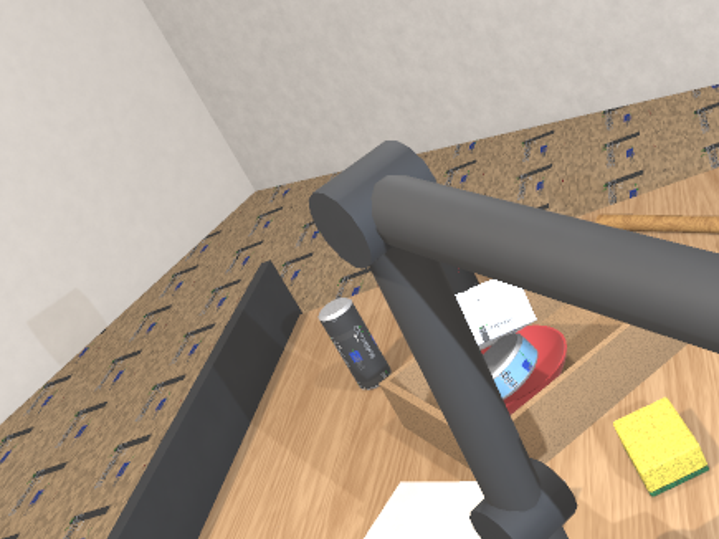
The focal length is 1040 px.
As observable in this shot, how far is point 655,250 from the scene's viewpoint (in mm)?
519

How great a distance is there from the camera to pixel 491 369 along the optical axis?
1197 millimetres

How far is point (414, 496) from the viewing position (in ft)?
3.901

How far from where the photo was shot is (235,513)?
1399 millimetres

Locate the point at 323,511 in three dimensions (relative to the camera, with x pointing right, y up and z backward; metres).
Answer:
(-0.045, -0.303, -1.300)

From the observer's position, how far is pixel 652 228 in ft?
4.898

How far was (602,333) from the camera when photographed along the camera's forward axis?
1.333 meters

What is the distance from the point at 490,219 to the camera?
0.609 metres

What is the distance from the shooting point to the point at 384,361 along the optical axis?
1508 millimetres

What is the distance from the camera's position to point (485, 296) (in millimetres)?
1185

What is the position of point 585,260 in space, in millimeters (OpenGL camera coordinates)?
(120, 5, -544)
